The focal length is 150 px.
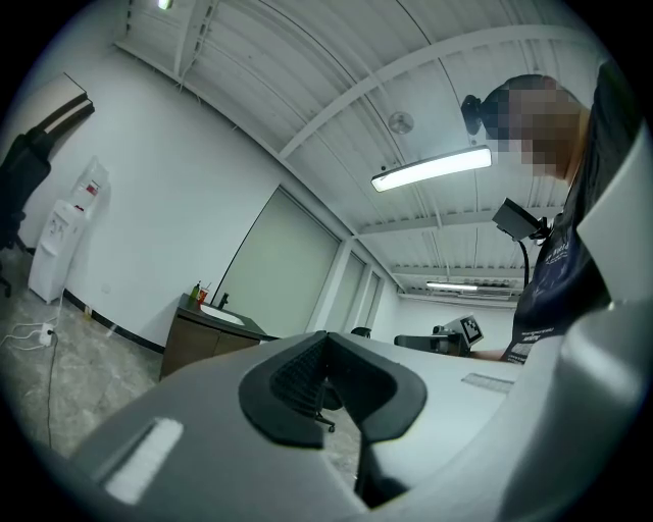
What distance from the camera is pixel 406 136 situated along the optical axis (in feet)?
3.899

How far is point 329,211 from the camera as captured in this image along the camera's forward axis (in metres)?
2.541

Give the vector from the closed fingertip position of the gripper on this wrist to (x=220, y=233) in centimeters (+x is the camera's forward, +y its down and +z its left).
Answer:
(136.1, -32.6, 114.0)

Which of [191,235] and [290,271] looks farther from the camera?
[290,271]

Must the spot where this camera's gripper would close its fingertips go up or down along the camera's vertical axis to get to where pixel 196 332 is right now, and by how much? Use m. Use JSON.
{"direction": "down", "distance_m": 0.507}

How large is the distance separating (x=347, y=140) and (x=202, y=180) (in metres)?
1.658

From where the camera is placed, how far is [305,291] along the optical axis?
2423 mm

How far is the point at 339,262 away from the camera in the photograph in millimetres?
2781

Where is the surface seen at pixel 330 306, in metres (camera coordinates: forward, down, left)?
(2.598, 0.820, -0.075)

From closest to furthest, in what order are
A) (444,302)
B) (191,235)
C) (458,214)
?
(191,235), (458,214), (444,302)

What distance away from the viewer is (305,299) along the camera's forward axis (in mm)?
2421

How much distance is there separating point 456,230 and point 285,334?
3110mm

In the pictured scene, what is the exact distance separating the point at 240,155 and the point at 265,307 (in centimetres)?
199.7

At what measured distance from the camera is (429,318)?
160.04 inches

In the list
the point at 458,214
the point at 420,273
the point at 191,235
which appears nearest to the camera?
the point at 191,235

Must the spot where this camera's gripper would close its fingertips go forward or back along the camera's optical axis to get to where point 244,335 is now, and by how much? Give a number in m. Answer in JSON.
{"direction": "forward", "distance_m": 1.085}

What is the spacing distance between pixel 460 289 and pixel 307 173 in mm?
4077

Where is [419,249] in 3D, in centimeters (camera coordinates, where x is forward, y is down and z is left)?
(281.3, -19.8, -188.8)

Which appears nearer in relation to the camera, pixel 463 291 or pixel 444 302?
pixel 463 291

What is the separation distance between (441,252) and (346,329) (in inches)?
97.96

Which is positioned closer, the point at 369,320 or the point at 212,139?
the point at 212,139

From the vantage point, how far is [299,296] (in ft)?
7.692

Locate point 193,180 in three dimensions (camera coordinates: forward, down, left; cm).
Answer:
(122.8, -83.0, 140.0)

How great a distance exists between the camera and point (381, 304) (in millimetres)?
3856

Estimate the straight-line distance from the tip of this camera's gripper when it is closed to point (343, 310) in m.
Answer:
3.170

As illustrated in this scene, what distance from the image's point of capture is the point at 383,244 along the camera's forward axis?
317.5 centimetres

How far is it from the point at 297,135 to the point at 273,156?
63.9 centimetres
